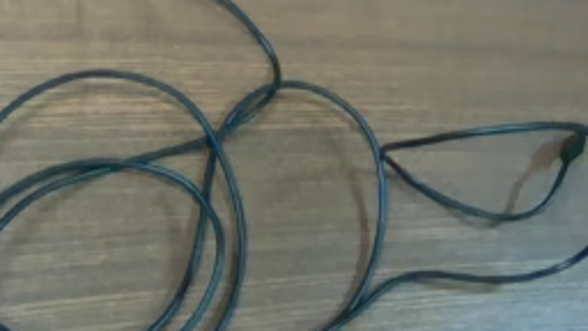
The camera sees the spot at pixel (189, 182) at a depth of 352 millimetres.
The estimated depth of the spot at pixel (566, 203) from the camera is 426 millimetres.
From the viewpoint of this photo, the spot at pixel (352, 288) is 357 millimetres away.
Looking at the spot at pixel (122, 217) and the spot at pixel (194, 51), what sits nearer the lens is the spot at pixel (122, 217).
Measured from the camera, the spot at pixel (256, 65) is 397 millimetres away.
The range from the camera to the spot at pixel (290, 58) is 406 millimetres.
